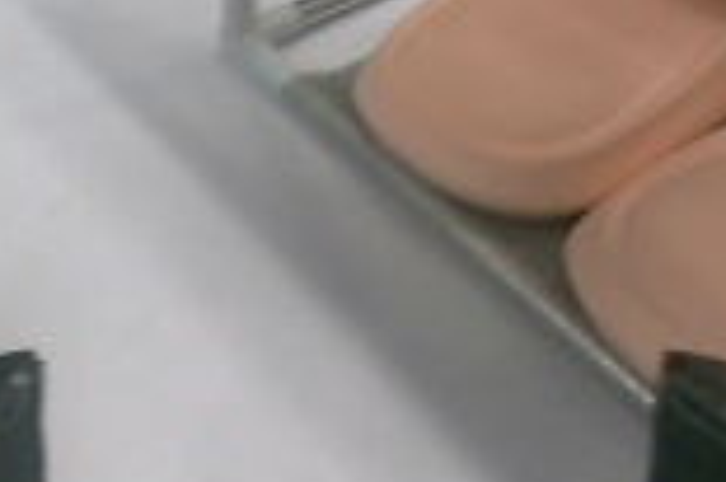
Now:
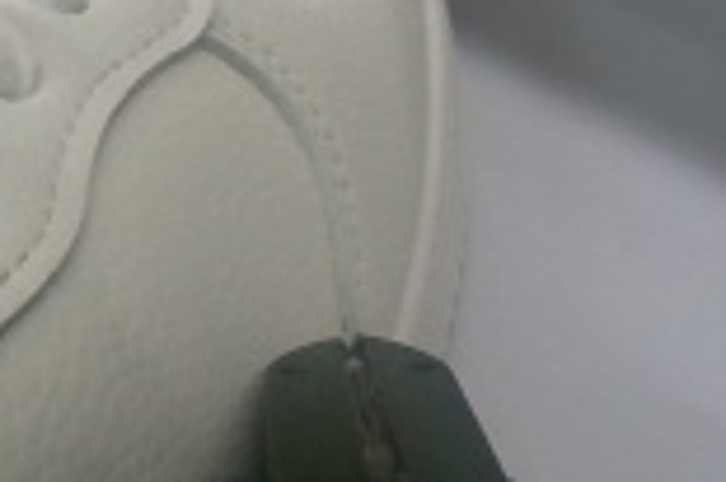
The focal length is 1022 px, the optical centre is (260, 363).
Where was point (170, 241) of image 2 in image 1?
out of view
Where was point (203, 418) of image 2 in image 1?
out of view
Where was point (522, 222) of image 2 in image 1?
out of view
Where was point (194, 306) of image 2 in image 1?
out of view
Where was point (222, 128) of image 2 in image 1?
out of view
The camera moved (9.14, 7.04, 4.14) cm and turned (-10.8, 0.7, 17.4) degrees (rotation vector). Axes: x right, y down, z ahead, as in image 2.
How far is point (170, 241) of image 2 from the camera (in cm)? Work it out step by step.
Same point in image 1: out of view, so can't triangulate
Estimated depth ≈ 10.1 cm
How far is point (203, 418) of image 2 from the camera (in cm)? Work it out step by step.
Same point in image 1: out of view, so can't triangulate
Estimated depth ≈ 9.7 cm
